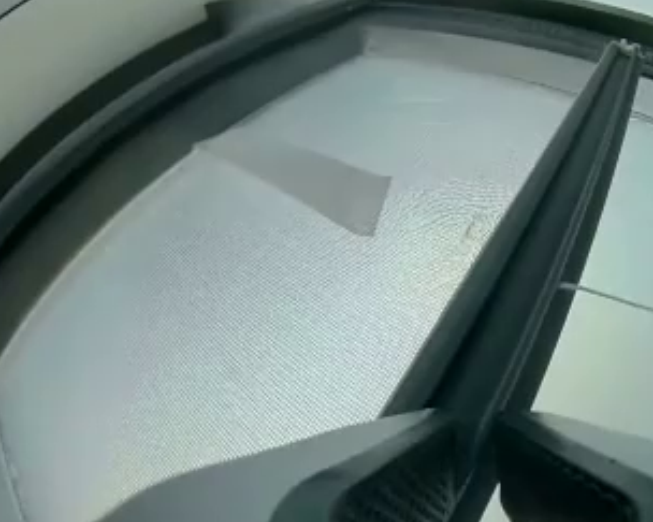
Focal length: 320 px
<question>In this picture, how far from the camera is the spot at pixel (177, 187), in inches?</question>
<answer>around 15 in</answer>
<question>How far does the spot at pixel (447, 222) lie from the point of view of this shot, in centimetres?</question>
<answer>around 24 cm</answer>
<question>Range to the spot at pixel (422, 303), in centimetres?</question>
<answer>around 21 cm</answer>
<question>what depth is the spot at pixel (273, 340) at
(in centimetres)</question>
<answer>around 23 cm</answer>
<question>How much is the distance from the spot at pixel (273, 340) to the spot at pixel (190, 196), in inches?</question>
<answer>around 9 in</answer>
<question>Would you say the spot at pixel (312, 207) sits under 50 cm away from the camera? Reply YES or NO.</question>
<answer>YES</answer>
